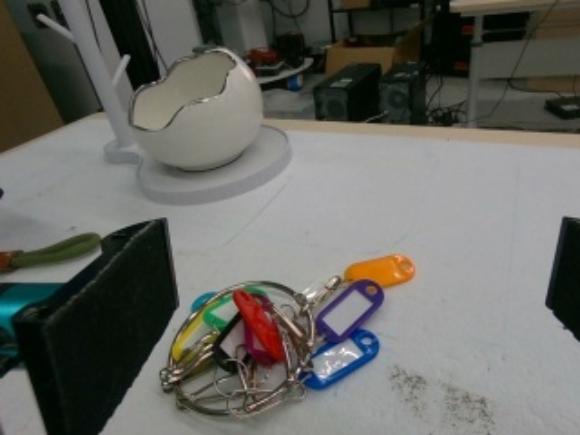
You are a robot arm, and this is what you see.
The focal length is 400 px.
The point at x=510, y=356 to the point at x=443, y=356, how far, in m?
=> roughly 0.033 m
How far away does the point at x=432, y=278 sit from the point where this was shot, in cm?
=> I'd estimate 24.7 cm.
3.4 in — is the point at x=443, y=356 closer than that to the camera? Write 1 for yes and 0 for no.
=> 0
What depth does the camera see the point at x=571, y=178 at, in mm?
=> 310 mm or so.
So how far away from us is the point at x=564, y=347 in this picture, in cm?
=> Approximately 19.0 cm.
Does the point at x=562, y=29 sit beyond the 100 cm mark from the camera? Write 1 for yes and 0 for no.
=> 1
